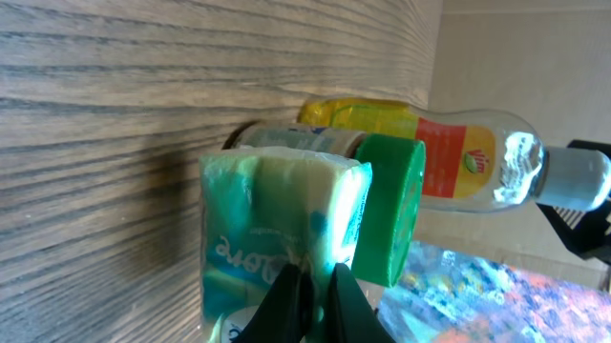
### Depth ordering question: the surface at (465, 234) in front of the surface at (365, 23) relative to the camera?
no

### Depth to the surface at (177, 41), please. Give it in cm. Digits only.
11.5

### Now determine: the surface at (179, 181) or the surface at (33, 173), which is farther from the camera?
surface at (179, 181)

